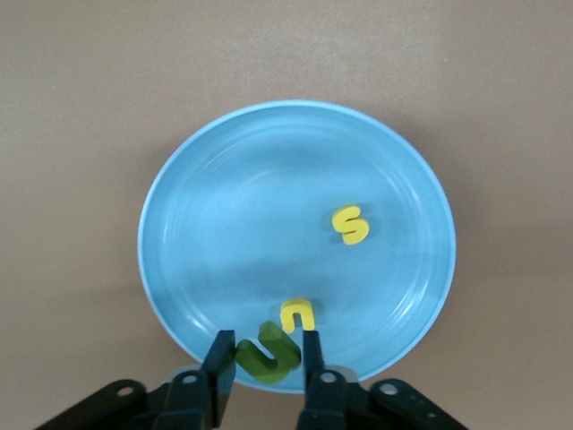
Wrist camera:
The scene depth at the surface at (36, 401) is 11.3 inches.
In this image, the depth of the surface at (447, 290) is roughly 8.6 inches.
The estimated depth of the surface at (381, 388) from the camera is 4.3 inches.
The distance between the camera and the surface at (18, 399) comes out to 11.3 inches.
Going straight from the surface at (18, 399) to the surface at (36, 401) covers 0.6 inches.
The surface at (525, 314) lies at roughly 10.0 inches from the camera.
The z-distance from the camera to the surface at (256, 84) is 8.3 inches.
